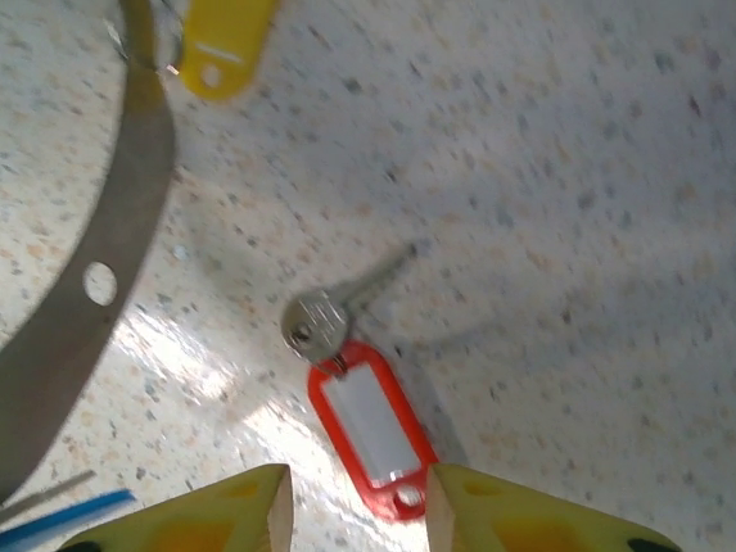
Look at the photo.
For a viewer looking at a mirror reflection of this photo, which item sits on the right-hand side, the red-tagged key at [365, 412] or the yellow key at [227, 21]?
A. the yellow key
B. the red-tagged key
A.
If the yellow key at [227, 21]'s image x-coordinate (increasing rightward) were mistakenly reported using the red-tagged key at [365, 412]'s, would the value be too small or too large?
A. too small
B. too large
B.
